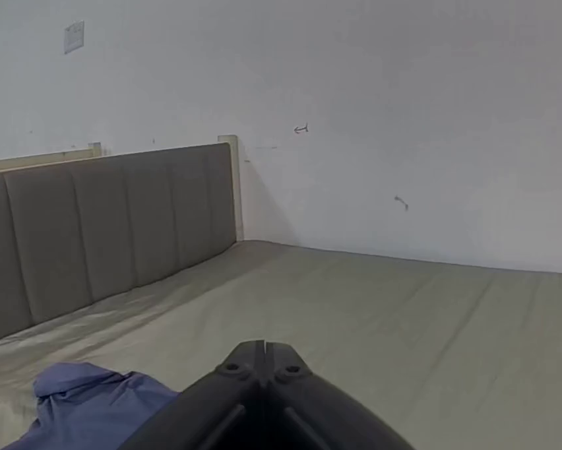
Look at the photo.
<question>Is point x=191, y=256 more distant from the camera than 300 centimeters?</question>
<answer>no</answer>
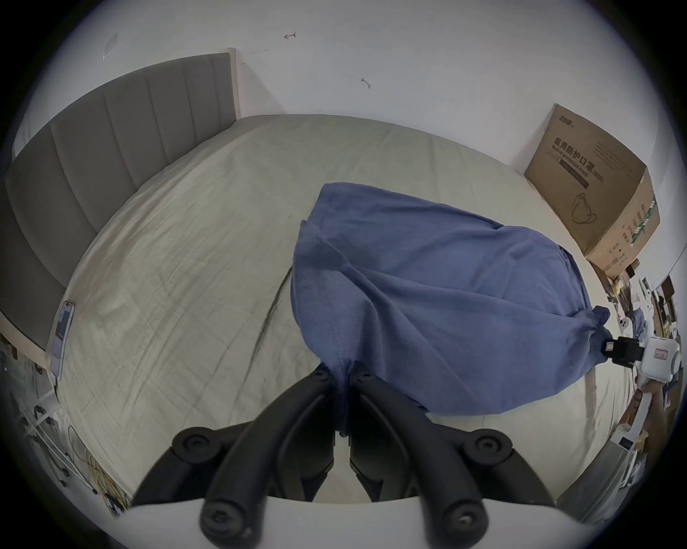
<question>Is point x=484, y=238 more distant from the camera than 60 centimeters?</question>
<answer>no</answer>
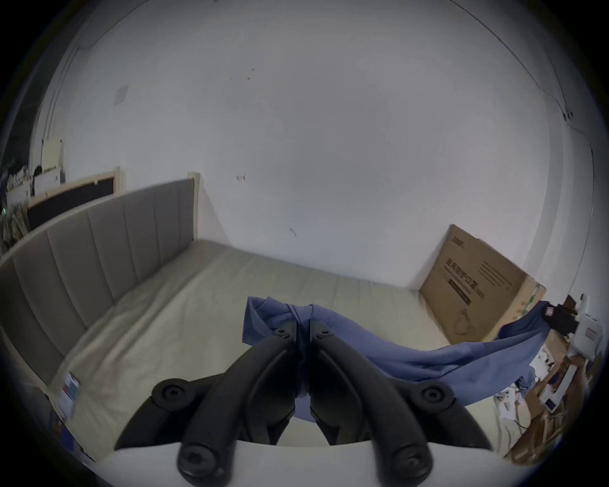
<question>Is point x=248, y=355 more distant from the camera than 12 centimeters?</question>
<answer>no</answer>
